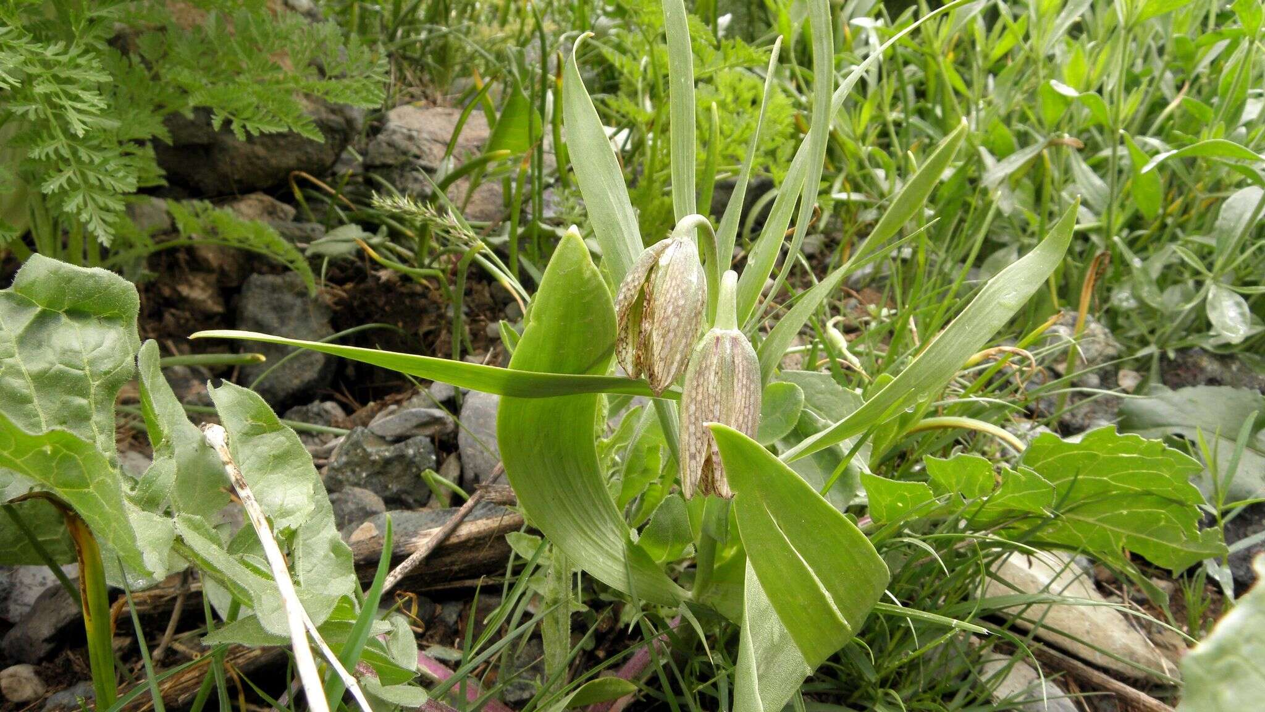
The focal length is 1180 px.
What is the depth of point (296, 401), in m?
0.48
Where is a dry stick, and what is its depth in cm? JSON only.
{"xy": [430, 544], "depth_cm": 33.3}
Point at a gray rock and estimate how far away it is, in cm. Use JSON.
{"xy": [254, 154], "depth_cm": 54.7}
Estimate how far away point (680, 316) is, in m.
0.25
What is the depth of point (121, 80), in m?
0.41
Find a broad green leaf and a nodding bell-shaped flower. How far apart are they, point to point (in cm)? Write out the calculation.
Broad green leaf: pixel (463, 371), depth: about 23.7 cm
Nodding bell-shaped flower: pixel (716, 395), depth: about 24.5 cm
Offset across the image: about 5.2 cm
Depth offset = 24.5 - 23.7 = 0.8 cm
Distance = sqrt(offset across the image^2 + depth offset^2) = sqrt(5.2^2 + 0.8^2) = 5.3 cm
